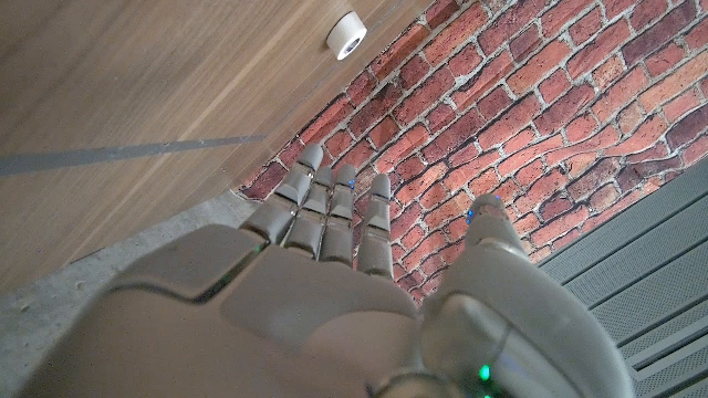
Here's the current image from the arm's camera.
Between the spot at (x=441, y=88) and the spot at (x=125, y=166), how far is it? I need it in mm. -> Approximately 713 millimeters.
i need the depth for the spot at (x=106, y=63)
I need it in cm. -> 13.8 centimeters, roughly.
